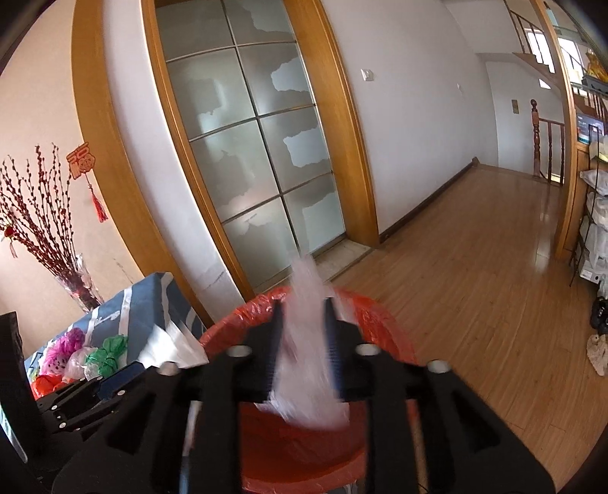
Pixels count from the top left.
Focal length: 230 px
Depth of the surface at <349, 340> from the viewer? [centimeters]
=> Around 8.7 centimeters.
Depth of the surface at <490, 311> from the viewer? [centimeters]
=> Around 89.4 centimeters.
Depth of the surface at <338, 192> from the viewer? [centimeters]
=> Around 169.1 centimeters.
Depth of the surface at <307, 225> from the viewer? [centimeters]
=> Around 163.2 centimeters.
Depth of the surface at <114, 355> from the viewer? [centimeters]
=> Around 26.0 centimeters.
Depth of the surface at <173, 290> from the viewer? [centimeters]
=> Around 54.6 centimeters.
